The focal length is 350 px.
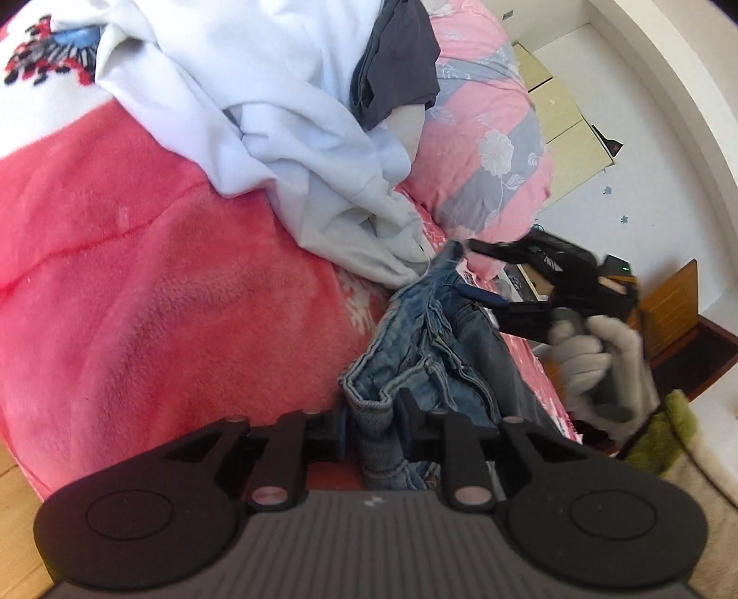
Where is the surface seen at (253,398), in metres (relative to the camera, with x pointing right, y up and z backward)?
(-0.045, -0.032, -0.123)

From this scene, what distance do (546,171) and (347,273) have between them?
0.879 metres

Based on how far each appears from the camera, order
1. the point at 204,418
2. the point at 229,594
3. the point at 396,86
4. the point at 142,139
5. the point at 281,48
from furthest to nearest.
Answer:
1. the point at 396,86
2. the point at 281,48
3. the point at 142,139
4. the point at 204,418
5. the point at 229,594

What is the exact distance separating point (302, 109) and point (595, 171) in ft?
7.850

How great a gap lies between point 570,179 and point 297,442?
8.026ft

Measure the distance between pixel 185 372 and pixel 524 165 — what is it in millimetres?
906

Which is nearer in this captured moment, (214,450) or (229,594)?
(229,594)

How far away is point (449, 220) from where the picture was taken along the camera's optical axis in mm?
852

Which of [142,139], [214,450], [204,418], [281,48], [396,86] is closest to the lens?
[214,450]

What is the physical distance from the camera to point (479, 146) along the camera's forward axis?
0.709m

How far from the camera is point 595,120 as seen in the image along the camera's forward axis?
2.005 meters

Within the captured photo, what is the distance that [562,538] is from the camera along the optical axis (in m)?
0.044

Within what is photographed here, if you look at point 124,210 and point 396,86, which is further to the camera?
point 396,86

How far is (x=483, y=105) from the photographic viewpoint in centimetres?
65.4

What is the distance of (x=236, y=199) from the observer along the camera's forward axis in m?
0.172

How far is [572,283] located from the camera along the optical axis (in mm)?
273

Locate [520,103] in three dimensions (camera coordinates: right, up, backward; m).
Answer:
(0.388, 0.550, -0.711)

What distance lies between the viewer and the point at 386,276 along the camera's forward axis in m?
0.266

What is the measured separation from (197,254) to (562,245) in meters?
0.282

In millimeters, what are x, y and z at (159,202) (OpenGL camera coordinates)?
(-93, 50, -125)

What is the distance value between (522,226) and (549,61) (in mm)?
2365

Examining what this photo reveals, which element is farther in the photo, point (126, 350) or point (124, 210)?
point (124, 210)

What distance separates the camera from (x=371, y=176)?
0.226 m
